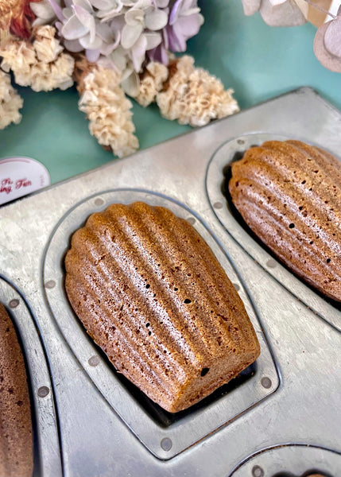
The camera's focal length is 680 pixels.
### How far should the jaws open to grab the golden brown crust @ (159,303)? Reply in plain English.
Around 4.6 cm across.

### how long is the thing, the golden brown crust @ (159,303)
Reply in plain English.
It's 6.8 cm long.

